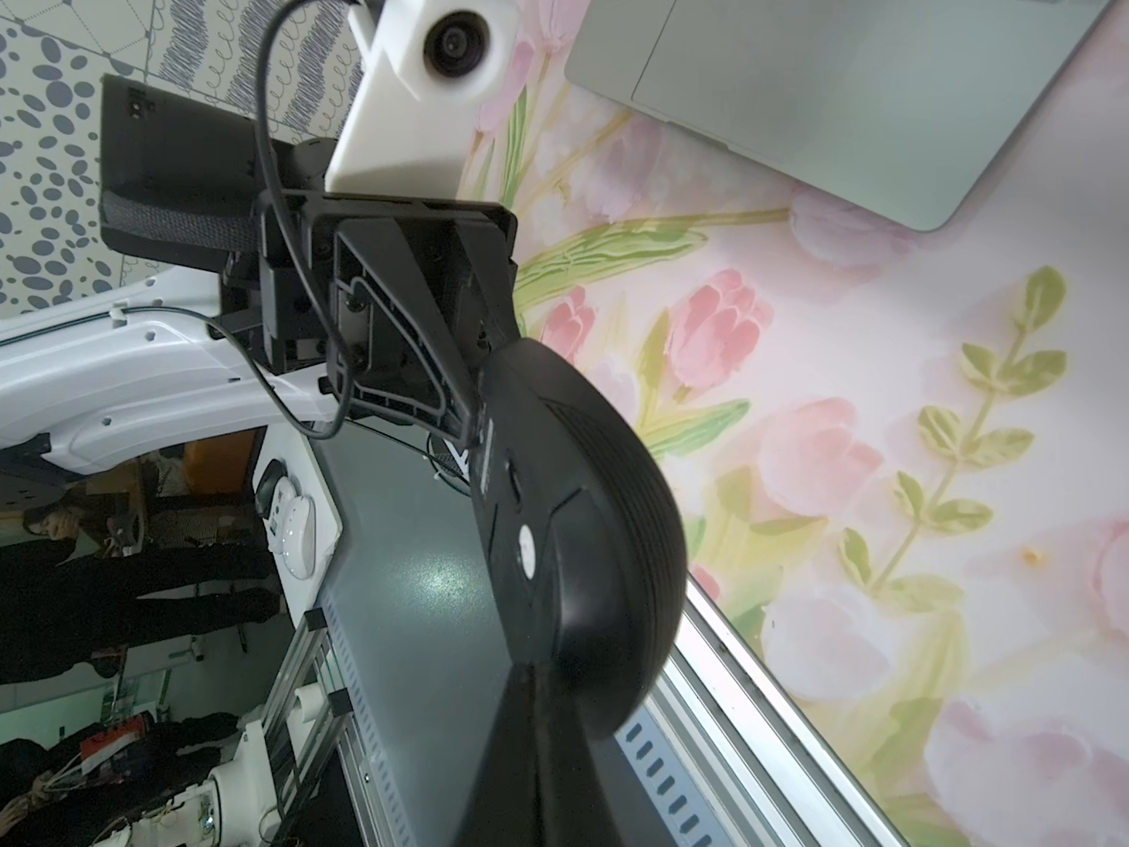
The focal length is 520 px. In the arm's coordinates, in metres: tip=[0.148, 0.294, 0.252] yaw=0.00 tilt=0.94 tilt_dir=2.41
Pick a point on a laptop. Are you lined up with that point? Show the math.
Laptop: at (863, 64)
Going straight down, the gripper lands at: (879, 543)
Error right in the picture ≈ 0.011 m, after correcting for the viewing angle (in raw pixels, the point is left of the landing spot)
Error up in the picture ≈ 0.231 m
Picture right, in the arm's axes = (cos(yaw), sin(yaw)) = (cos(0.00), sin(0.00)) = (1.000, 0.000)
Picture up, in the arm's axes = (-sin(yaw), cos(yaw)) = (0.000, 1.000)
Move = error right · picture right + error up · picture up = 0.011 · (1.000, 0.000) + 0.231 · (0.000, 1.000) = (0.011, 0.231) m
Target = tip + move = (0.148, 0.294) + (0.011, 0.231) = (0.159, 0.525) m
Distance to move = √(0.011² + 0.231²) = 0.231 m
Lined up (within 0.02 m)? 0.231 ≥ 0.02, so no
